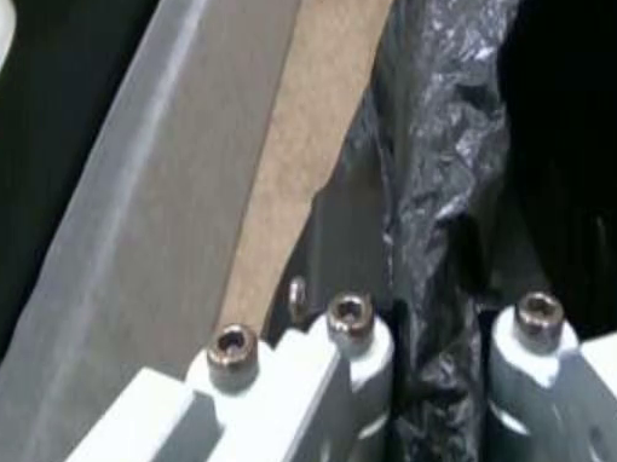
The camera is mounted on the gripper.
point column 93, row 131 range from camera:
49.9 cm
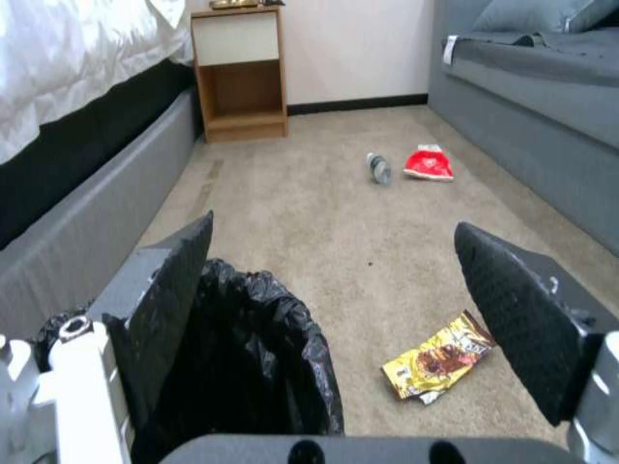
the yellow-brown snack wrapper located at column 437, row 361 range from camera:
55.0 cm
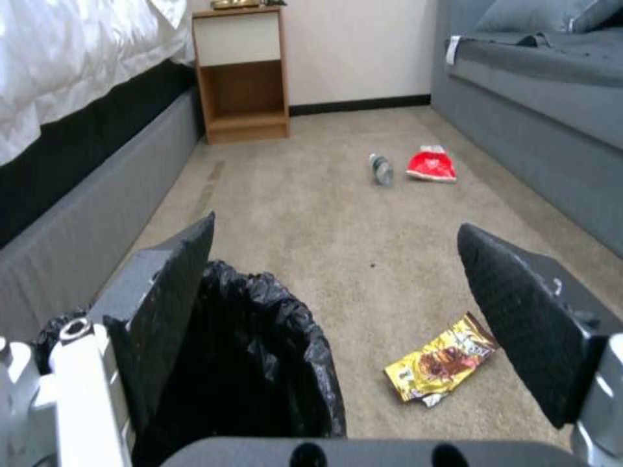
the bin located at column 273, row 351 range from camera:
28.5 cm
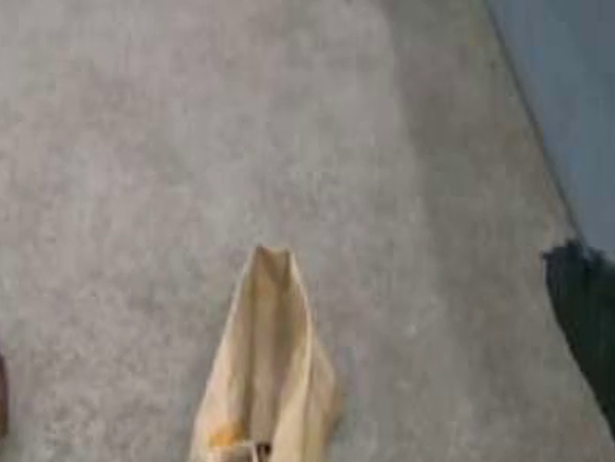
point column 334, row 419 range from camera:
48.7 cm
